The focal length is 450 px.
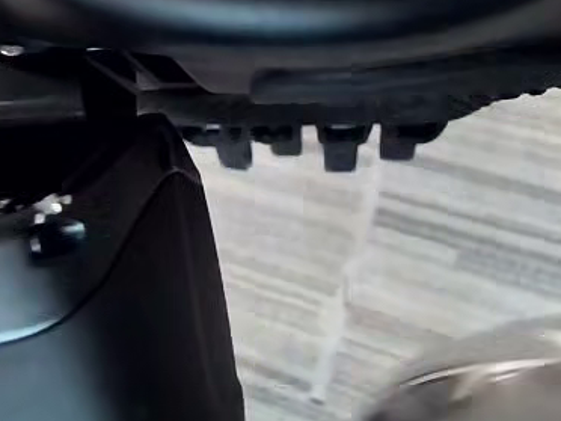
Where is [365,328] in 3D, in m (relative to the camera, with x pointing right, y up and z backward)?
(0.105, -0.145, -0.582)

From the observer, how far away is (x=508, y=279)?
570mm

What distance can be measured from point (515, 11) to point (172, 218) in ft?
0.173

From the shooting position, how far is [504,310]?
1.851 feet

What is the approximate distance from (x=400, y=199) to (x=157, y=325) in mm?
559

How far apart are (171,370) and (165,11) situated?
0.047 meters

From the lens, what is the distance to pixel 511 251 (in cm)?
57.3

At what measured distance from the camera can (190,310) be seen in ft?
0.227

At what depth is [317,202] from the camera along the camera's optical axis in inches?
23.73

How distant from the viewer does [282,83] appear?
6.5 cm

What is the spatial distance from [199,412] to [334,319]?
0.536 meters

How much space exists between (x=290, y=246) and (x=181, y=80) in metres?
0.539

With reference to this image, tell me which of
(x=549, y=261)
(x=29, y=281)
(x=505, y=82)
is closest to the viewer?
(x=29, y=281)

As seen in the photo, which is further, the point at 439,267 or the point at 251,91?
the point at 439,267

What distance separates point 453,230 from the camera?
0.583 m

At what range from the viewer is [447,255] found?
581 mm

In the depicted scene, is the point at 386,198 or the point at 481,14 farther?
the point at 386,198

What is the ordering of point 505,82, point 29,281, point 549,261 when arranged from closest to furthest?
point 29,281 < point 505,82 < point 549,261

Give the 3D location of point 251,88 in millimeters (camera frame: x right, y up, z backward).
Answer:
(-4, 19, -68)

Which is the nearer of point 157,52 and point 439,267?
point 157,52

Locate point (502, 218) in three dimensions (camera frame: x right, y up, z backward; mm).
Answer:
(275, -8, -578)

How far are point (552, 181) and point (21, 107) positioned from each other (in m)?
0.638

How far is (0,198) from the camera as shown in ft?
0.174
